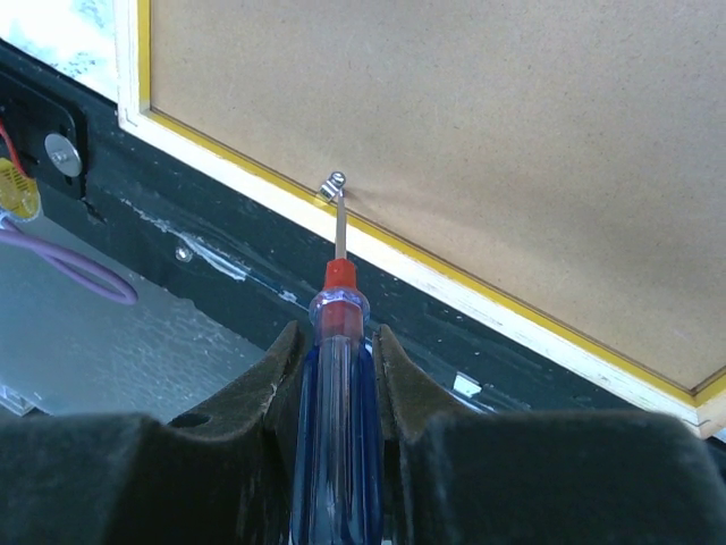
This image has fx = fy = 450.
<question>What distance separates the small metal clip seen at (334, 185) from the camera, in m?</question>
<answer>0.219</answer>
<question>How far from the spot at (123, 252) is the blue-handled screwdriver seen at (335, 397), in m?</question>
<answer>0.290</answer>
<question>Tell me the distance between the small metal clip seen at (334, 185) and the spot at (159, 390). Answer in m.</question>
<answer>0.324</answer>
